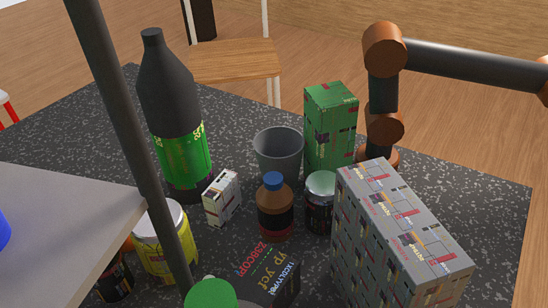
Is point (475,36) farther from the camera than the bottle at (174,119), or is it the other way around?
Point (475,36)
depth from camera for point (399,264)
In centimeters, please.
34.8 centimeters
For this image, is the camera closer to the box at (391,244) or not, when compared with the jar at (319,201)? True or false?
True
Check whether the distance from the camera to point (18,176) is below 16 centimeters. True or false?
False
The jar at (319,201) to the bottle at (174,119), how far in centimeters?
25.4 centimeters
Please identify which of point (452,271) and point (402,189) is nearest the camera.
Point (452,271)
